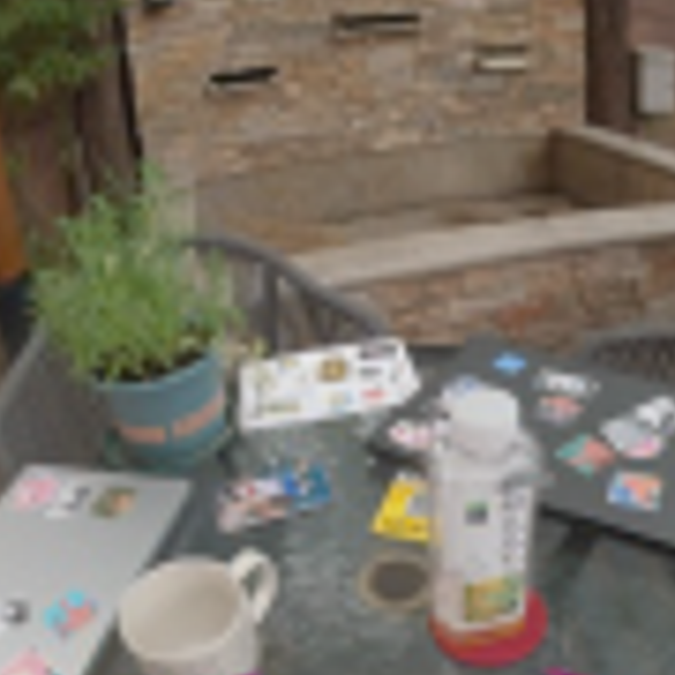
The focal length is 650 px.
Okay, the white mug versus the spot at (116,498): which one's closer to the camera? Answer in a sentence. The white mug is closer.
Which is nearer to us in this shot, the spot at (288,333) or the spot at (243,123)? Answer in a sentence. That's the spot at (288,333).
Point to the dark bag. I don't see the dark bag anywhere in the frame.
